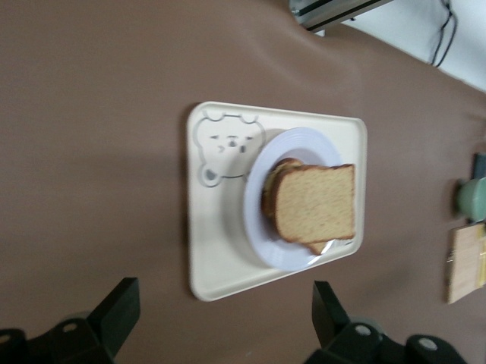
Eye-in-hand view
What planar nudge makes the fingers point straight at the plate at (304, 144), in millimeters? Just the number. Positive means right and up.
(+105, +100)

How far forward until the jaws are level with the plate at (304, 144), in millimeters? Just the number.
319

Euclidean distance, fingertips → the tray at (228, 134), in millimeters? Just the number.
279

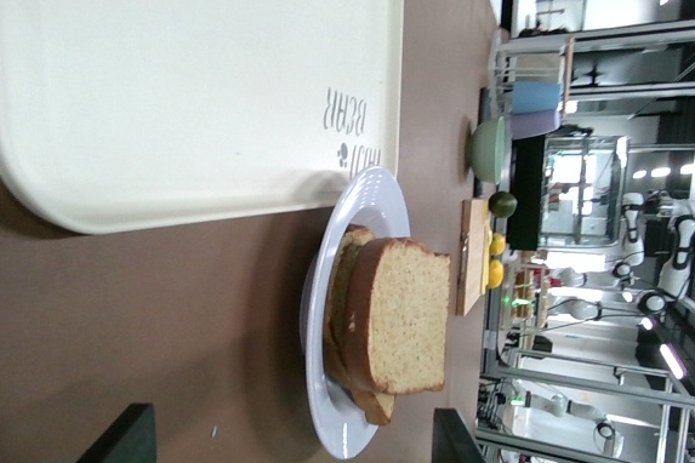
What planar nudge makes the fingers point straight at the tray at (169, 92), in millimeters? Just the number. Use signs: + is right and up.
(-56, +128)

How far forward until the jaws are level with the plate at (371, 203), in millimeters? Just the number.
206

